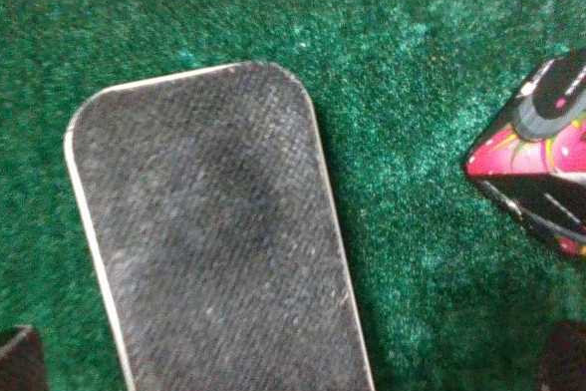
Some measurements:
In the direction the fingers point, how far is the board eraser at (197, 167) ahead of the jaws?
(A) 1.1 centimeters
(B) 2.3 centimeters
(B) 2.3 centimeters
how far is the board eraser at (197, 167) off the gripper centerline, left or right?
1.9 centimeters to the left
